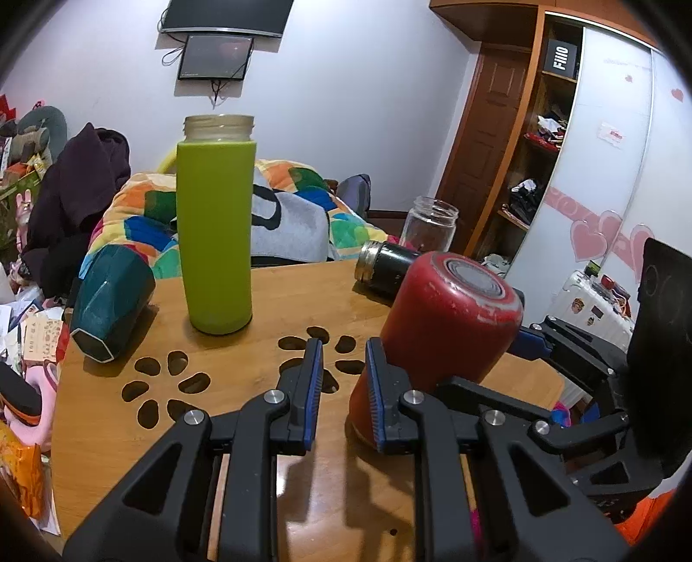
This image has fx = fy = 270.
**Range to the green bottle seen at <216, 225>?**
approximately 0.171 m

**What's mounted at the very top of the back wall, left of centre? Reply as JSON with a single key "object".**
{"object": "flat-screen TV"}

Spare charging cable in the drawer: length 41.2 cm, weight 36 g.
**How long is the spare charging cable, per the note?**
41.2 cm

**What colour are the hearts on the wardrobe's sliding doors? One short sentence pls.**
The hearts are pink.

**Which is farther away in this picture, the spot at <375, 220> or the spot at <306, 317>?**
the spot at <375, 220>

**What's the distance to the spot at <186, 139> from the camera position?**
approximately 0.139 m

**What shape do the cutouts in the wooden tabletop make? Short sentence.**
The oval cutouts are arranged in rings like flower petals.

